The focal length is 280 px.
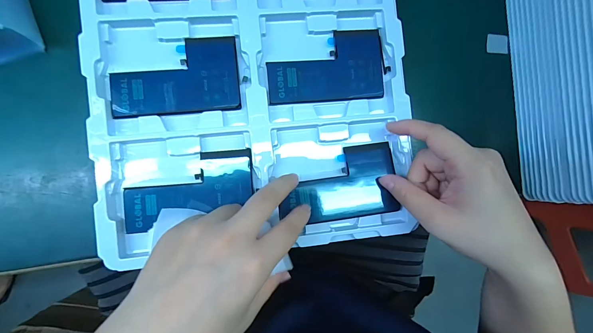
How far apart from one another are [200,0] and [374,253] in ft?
1.226

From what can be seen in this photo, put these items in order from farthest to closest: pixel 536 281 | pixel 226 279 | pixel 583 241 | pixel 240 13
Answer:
pixel 583 241, pixel 240 13, pixel 536 281, pixel 226 279

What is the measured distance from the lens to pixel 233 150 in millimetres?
252

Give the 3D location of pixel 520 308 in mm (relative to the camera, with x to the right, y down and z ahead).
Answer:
(170, 108, 212)

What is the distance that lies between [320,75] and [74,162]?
241 millimetres

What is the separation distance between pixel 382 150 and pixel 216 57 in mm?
175

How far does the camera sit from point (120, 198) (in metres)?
0.240

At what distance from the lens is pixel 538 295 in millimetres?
202

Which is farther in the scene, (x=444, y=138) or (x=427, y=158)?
(x=427, y=158)

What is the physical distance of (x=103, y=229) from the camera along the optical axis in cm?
23.0

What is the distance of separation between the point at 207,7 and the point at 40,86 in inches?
6.62

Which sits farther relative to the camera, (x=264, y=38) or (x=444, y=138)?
(x=264, y=38)

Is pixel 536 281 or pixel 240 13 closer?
pixel 536 281

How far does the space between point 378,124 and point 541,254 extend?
6.28 inches

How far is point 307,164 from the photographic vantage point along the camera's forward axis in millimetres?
263

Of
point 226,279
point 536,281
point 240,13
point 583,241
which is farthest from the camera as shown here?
point 583,241

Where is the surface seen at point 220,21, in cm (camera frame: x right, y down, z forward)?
(-6.8, -13.0, 25.1)

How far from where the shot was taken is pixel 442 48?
38.8cm

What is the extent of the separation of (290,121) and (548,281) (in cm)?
23.0

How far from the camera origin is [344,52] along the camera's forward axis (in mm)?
265

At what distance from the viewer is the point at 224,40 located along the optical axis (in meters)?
0.253

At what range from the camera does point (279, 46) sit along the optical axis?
0.856 feet

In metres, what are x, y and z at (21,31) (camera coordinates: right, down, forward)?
(-0.231, -0.114, 0.236)
